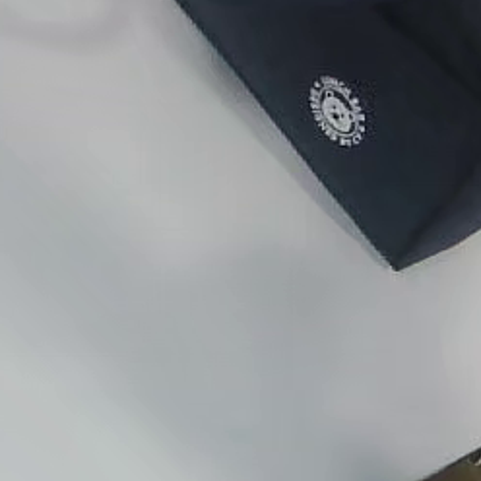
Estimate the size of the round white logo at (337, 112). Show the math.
Real size ≈ 3.4 cm
Endpoints: (326, 76), (349, 146)
Apparent size = √((349 − 326)² + (146 − 76)²) = 74 px
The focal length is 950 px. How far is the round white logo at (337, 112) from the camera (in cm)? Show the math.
Distance from the camera = focal length × real size ÷ apparent size = 950 × 3.4 ÷ 74 = 43.6 cm
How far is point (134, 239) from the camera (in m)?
0.473
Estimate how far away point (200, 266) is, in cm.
47.5
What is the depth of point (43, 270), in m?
0.457
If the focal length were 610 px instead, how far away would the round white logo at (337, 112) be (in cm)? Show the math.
Distance from the camera = focal length × real size ÷ apparent size = 610 × 3.4 ÷ 74 = 28.0 cm
